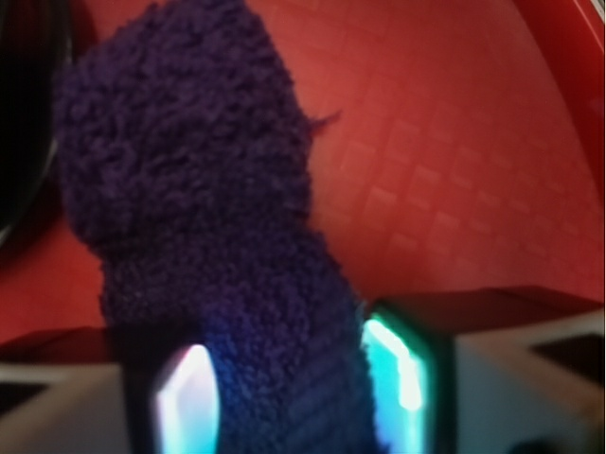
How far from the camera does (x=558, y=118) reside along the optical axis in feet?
0.255

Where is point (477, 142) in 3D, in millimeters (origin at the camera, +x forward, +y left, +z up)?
(76, -48, 23)

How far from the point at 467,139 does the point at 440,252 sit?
0.096ft

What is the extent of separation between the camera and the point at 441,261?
76 millimetres

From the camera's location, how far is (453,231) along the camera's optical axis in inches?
3.00

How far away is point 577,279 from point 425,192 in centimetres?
5.2

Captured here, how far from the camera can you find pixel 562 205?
0.257 ft

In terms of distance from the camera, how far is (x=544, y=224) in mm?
78

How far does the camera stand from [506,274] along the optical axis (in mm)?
77

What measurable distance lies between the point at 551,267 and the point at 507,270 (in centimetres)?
1.4

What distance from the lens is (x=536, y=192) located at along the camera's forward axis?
0.255 feet

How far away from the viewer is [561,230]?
0.257 ft

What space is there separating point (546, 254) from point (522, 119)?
0.036 metres

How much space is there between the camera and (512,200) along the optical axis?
0.253ft

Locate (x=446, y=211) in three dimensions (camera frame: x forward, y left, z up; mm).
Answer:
(76, -39, 5)

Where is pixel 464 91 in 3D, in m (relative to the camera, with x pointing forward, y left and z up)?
(0.076, -0.045, 0.036)

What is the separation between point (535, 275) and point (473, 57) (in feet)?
0.194
